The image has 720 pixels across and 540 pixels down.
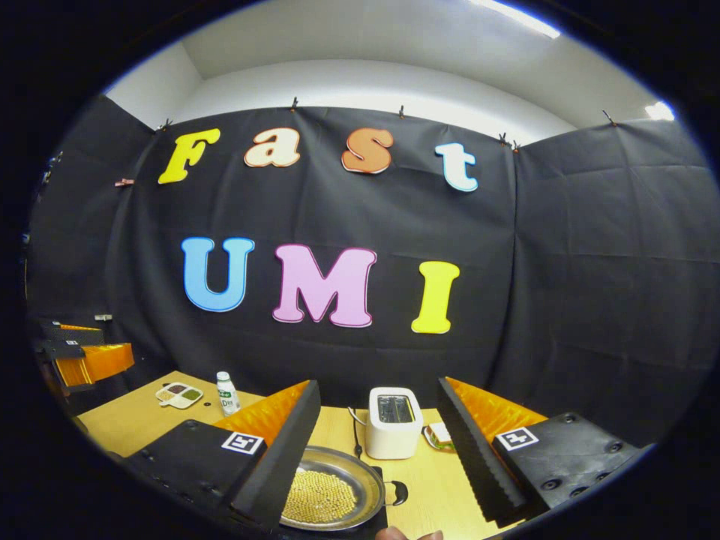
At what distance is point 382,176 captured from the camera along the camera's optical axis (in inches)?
37.12

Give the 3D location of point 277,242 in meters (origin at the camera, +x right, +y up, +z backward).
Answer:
(-0.318, 0.120, -0.891)

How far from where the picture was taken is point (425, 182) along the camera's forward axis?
95.1 cm

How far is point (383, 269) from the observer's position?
903 mm

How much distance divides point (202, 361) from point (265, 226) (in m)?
0.704

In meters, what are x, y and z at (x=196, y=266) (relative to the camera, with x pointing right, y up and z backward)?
(-0.653, 0.019, -0.806)

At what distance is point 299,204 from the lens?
0.909 meters

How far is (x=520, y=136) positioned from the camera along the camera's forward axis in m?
1.196

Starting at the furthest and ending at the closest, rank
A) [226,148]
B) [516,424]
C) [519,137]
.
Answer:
[519,137] > [226,148] > [516,424]

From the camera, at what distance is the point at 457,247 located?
36.52 inches

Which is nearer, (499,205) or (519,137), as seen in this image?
(499,205)

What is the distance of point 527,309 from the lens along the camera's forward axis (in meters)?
0.839

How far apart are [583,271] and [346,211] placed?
96.3cm

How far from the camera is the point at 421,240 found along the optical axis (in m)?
0.921

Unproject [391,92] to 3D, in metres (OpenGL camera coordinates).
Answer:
(0.166, 1.270, -1.118)

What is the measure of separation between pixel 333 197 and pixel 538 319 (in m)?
1.002

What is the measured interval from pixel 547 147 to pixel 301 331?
1.525 meters

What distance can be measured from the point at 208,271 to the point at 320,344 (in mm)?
553

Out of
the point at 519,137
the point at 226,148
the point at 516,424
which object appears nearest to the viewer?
the point at 516,424

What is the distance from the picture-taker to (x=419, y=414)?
450mm

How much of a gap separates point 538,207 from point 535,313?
21.73 inches

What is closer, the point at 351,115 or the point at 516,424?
the point at 516,424
